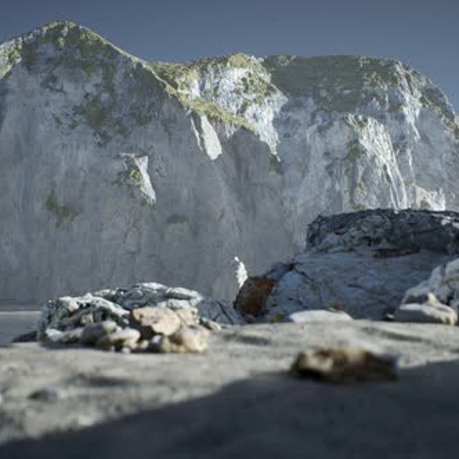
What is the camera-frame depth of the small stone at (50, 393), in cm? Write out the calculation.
Edge pixels: (29, 394), (67, 394)
Real size across the view ≈ 21.7 cm
Apparent size = 67 - 29 = 38 px
Focal length ≈ 470 px
Distance from the camera = focal length * real size / apparent size = 470 * 21.7 / 38 = 268.4 cm
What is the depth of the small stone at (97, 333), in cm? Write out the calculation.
Edge pixels: (80, 343), (111, 321)
Real size across the view ≈ 38.9 cm
Apparent size = sqrt((111 - 80)^2 + (343 - 321)^2) = 38 px
Distance from the camera = focal length * real size / apparent size = 470 * 38.9 / 38 = 481.1 cm
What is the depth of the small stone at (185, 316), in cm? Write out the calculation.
Edge pixels: (174, 312), (197, 312)
Real size across the view ≈ 28.9 cm
Apparent size = 197 - 174 = 23 px
Distance from the camera = focal length * real size / apparent size = 470 * 28.9 / 23 = 590.6 cm
